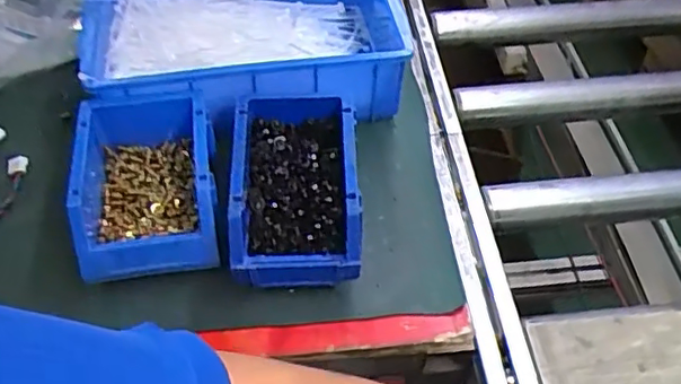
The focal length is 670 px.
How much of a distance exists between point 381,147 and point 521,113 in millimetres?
216

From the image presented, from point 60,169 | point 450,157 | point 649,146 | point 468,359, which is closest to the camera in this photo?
point 468,359

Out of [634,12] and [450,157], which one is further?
[634,12]

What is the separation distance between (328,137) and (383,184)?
0.066m

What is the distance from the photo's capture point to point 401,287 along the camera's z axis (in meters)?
0.539

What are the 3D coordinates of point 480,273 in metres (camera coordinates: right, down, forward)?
(0.125, 0.073, 0.593)

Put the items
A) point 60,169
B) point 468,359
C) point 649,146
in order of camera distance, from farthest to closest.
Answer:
1. point 649,146
2. point 60,169
3. point 468,359

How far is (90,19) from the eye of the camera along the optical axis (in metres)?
0.671

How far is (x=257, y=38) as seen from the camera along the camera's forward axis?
0.624 meters

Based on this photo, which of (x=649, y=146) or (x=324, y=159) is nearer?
(x=324, y=159)

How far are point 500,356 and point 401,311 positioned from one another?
87 millimetres

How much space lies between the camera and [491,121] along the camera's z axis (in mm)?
765

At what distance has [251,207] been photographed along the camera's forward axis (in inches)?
20.77

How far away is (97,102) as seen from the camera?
567mm

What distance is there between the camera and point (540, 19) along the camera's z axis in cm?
85.4

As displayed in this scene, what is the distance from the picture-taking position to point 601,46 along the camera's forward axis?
36.70 inches

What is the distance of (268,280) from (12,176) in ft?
0.872

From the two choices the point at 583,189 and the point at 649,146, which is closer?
the point at 583,189

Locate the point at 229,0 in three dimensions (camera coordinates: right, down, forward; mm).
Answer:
(-115, -198, 693)

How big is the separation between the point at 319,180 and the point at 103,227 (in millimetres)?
177

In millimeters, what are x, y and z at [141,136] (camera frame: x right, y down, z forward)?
(-178, -50, 597)

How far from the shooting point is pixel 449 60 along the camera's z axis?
3.347 feet

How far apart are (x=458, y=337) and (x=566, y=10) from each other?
52.6 cm
